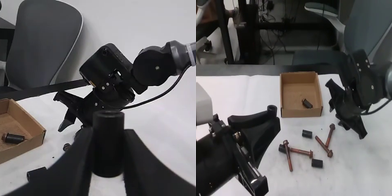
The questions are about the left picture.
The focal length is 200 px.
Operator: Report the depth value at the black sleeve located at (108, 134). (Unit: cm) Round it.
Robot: Roughly 10cm.
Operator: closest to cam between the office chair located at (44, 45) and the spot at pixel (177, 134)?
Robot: The spot at pixel (177, 134) is the nearer one.
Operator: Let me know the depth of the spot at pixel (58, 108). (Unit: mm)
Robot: 627mm or so.
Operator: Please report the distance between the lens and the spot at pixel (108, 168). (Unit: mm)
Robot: It's 100mm away.
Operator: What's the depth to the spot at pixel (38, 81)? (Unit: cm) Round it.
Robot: It's about 107cm away.
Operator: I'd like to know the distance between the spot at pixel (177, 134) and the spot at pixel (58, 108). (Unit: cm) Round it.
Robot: Approximately 39cm.
